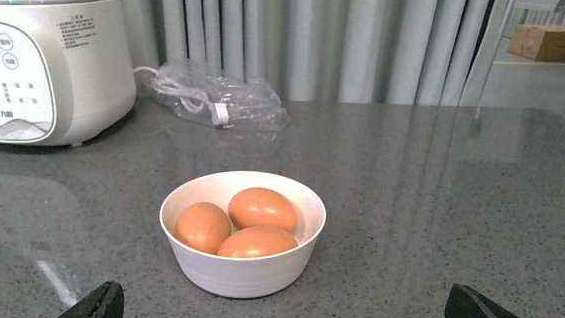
**Question:** Would the gripper still be short of the white bowl at (245,272) after advancing 8 cm in the direction it points?
**Answer:** yes

**Question:** Left or right: where is the white appliance at (16,51) relative to the jaws?
**Answer:** left

**Question:** How much lateral travel brings the tool tip in line with the white bowl at (245,272) (cm)?
**Answer:** 0.9 to the left

**Question:** For the white appliance at (16,51), give the up-or-down offset from the gripper's boresight in the wrist image. Give it in cm.
**Answer:** 0.4 up

